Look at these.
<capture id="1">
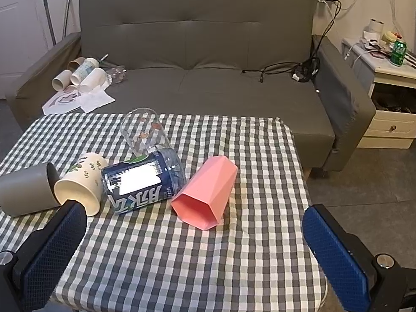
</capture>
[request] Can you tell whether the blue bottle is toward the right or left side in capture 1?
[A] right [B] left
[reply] [B] left
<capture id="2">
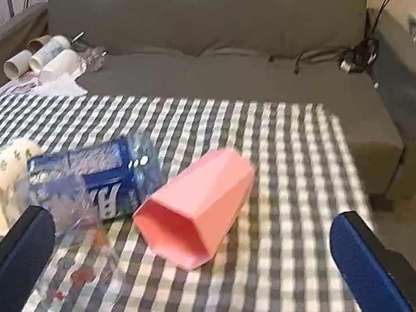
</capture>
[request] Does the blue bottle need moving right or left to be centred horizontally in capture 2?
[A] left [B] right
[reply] [B] right
